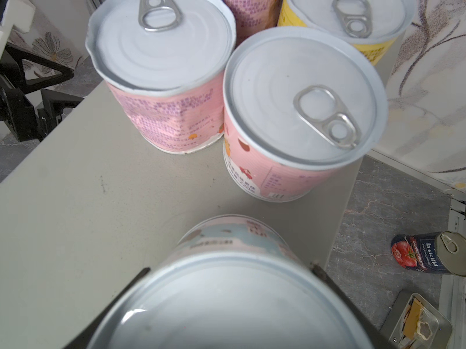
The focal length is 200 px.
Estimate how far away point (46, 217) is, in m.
0.126
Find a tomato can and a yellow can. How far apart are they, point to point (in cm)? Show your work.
Tomato can: at (418, 255), depth ≈ 39.8 cm
Yellow can: at (367, 18), depth ≈ 11.1 cm
Offset across the image ≈ 38.9 cm
Depth offset = 39.8 - 11.1 = 28.7 cm
Total distance = sqrt(offset across the image^2 + depth offset^2) = sqrt(38.9^2 + 28.7^2) = 48.3 cm
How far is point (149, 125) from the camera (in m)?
0.120
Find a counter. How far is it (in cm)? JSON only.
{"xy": [65, 211], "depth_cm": 12.8}
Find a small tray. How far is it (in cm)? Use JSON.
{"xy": [442, 331], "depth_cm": 39.7}
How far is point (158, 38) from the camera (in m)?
0.101
